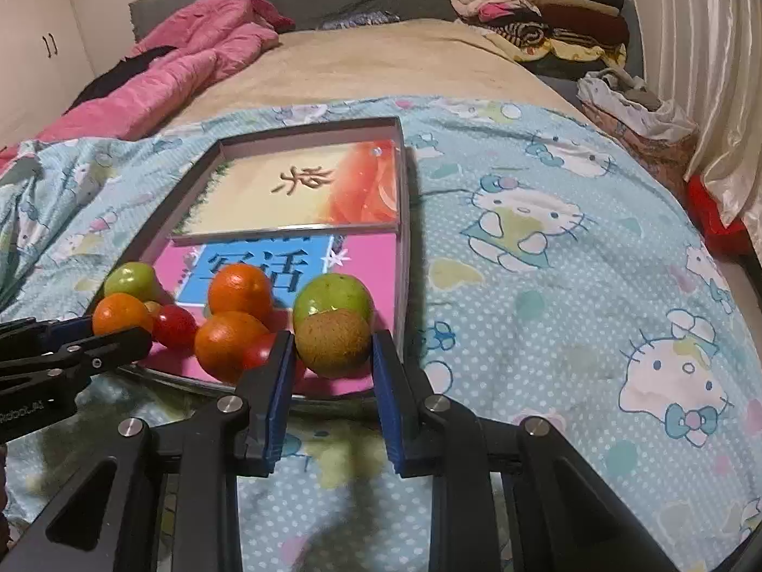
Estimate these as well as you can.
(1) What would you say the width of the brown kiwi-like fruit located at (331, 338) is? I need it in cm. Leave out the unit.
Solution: 2.5
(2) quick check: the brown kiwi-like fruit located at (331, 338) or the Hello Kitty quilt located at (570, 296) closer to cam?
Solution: brown kiwi-like fruit
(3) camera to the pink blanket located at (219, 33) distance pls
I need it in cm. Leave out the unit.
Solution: 121.8
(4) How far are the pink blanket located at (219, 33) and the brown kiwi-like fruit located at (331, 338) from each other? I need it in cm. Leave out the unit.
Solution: 160.7
